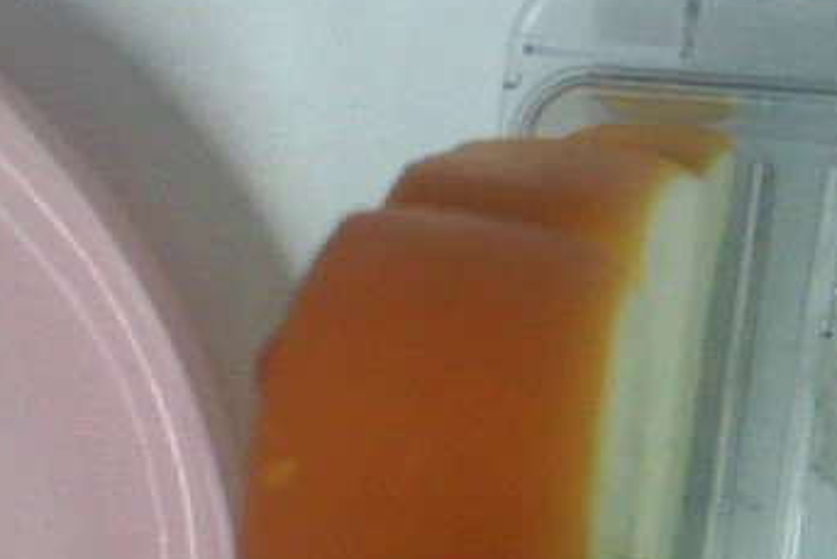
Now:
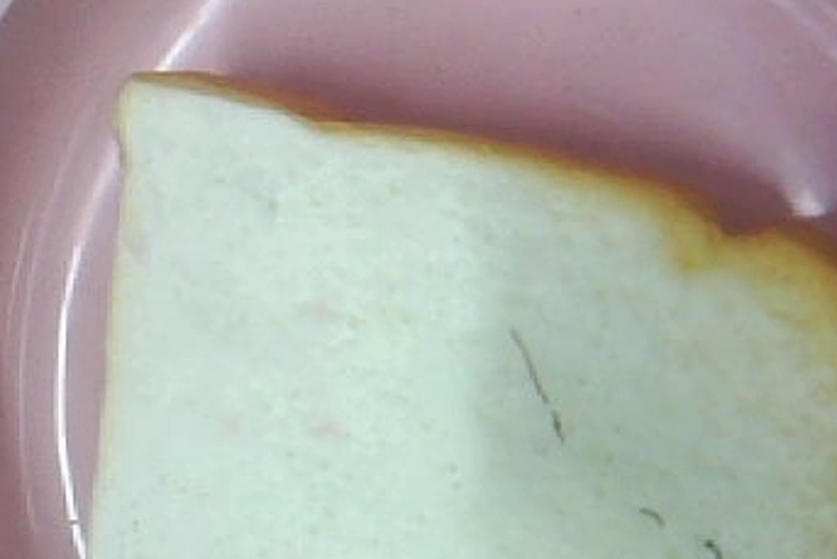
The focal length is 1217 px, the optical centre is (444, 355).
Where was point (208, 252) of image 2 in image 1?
out of view
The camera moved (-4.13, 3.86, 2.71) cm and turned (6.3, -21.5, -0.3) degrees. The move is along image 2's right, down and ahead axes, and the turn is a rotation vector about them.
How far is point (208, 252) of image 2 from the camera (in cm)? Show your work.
In image 1: out of view, so can't triangulate
Depth ≈ 20.4 cm
